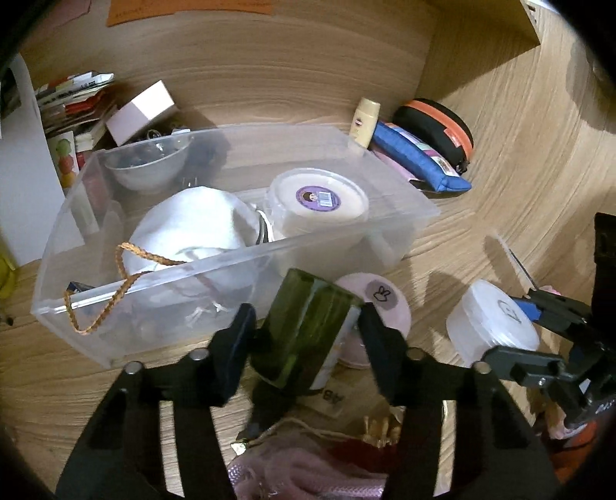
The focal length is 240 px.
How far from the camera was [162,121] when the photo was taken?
0.194 m

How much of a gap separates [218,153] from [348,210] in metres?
0.145

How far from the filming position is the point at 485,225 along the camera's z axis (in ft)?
1.065

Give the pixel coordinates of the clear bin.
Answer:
[173,316]

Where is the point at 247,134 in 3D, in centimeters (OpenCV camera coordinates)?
(-5.8, -11.1, 20.5)

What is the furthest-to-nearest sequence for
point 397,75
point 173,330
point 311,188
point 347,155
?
point 397,75 > point 347,155 > point 311,188 > point 173,330

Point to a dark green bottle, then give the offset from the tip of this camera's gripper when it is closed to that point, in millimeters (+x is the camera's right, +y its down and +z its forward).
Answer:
(304, 327), offset (-1, -2, -36)

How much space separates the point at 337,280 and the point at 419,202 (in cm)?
9.3

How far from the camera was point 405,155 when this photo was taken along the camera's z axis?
0.315 m

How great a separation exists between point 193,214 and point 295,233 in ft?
0.194

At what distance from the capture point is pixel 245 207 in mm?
139

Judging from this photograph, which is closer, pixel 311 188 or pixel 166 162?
pixel 311 188

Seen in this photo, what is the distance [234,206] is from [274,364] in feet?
0.289

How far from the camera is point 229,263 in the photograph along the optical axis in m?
0.093

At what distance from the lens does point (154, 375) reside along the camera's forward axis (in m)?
0.063

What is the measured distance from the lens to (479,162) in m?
0.309

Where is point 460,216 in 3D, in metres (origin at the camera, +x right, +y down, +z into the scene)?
(0.246, -0.052, 0.322)

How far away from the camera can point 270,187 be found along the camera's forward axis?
0.478 ft

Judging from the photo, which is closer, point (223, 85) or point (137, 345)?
point (137, 345)
